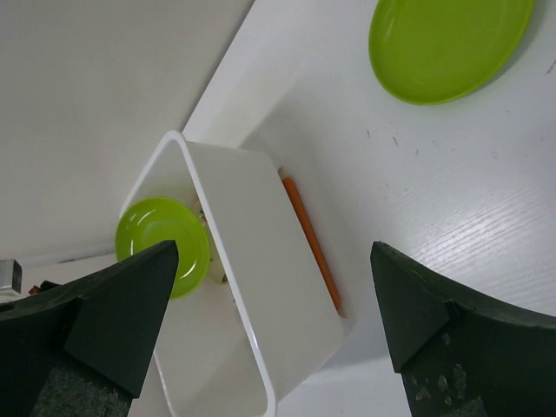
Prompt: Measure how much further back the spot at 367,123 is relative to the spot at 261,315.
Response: It's 2.4 inches farther away.

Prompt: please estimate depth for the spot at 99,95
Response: The spot at 99,95 sits about 21.7 inches away.

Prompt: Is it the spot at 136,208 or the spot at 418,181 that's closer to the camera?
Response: The nearer one is the spot at 418,181.

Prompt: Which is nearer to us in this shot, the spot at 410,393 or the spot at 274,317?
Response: Closer: the spot at 410,393

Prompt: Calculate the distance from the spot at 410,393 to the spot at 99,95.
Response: Estimated: 24.1 inches.

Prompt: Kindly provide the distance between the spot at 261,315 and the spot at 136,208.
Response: 11.0 inches or so.

